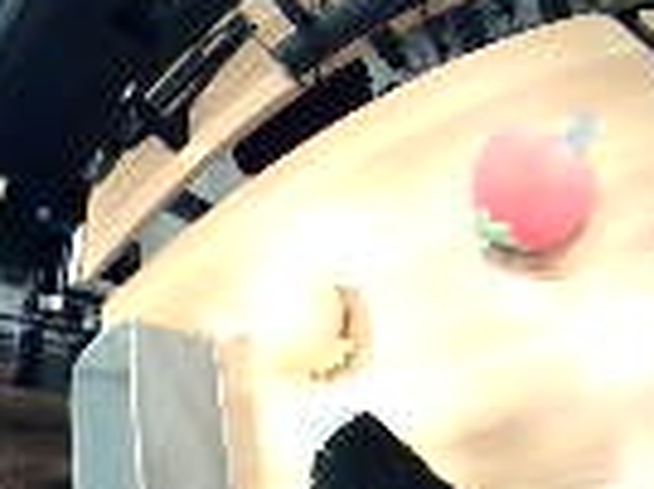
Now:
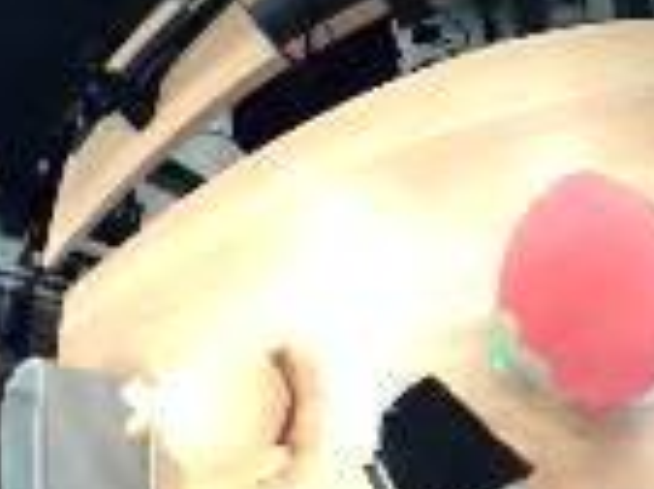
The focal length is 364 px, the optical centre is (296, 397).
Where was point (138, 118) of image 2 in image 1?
[176, 140]
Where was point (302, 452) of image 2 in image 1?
[361, 343]
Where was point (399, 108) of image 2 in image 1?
[391, 111]
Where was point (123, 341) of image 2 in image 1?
[184, 312]
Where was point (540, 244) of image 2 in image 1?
[491, 163]
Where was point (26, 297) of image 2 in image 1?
[36, 341]
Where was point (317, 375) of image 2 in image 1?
[359, 297]
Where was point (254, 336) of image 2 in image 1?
[306, 279]
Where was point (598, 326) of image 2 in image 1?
[532, 195]
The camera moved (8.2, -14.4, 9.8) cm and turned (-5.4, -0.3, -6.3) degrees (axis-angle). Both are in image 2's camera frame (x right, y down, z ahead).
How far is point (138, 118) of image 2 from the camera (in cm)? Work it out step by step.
Match in image 1: (176, 140)
Lens distortion: too large to triangulate
Depth by eye ≈ 46.8 cm
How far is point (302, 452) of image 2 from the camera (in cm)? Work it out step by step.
Match in image 1: (361, 343)
Lens distortion: small
Without the rotation = (361, 343) rotated by (5.4, 0.3, 6.3) degrees = (372, 315)
Parallax in y = 315 − 452 = -137 px
Pixels from centre = 315 − 397 = -82 px
Depth = (focal length × move down − pixels from centre × move ahead) ÷ parallax = (364 × (-14.4) − (-82) × 9.8) ÷ (-137) = (-5241.6 − (-803.6)) ÷ (-137) = -4438 ÷ (-137) = 32.4 cm
